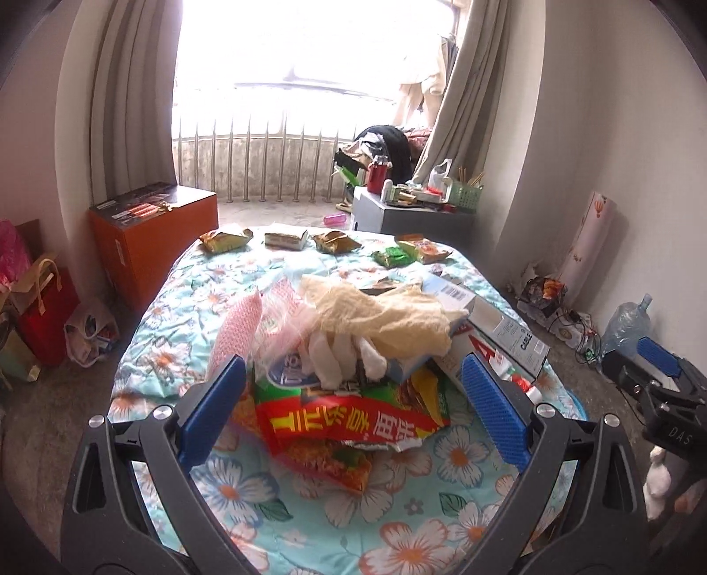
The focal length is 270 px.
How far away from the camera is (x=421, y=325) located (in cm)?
20.7

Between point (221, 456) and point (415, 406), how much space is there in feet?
0.61

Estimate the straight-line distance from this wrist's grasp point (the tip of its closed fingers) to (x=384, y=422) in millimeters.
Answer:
106

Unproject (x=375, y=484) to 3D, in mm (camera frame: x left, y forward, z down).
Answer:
(-17, 188, 177)

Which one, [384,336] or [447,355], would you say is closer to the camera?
[384,336]

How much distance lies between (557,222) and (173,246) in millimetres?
2103

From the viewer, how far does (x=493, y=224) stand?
4.427ft

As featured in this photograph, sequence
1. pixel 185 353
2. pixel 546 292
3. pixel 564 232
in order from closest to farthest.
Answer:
pixel 185 353 < pixel 546 292 < pixel 564 232

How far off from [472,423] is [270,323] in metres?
0.24

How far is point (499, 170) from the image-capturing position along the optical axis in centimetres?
125.0

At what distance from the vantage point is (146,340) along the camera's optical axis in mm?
254

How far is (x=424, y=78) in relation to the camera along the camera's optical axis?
5.168 ft

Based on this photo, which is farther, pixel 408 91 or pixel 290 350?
pixel 408 91

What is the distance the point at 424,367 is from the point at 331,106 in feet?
7.53

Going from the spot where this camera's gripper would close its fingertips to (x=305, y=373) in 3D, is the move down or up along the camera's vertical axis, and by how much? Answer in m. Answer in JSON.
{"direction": "down", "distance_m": 0.045}

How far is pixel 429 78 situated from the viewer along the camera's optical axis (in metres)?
1.53

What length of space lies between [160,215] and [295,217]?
1.32 meters

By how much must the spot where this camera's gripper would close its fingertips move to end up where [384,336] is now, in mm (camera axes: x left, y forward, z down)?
(-22, 76, 8)

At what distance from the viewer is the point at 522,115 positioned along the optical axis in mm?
1012

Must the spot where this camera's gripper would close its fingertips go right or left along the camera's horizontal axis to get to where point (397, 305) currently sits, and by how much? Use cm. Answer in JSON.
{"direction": "right", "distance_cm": 3.5}

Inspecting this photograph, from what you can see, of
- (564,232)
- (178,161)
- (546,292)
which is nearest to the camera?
(546,292)

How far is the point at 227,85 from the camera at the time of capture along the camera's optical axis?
1566mm

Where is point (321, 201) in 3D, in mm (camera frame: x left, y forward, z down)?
(317, 2384, -718)

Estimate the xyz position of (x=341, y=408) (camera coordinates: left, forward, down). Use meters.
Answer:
(0.011, 0.188, 0.096)

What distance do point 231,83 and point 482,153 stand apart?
1.93 metres

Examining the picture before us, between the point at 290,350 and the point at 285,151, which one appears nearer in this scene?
the point at 290,350

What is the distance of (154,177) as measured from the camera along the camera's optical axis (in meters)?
1.01
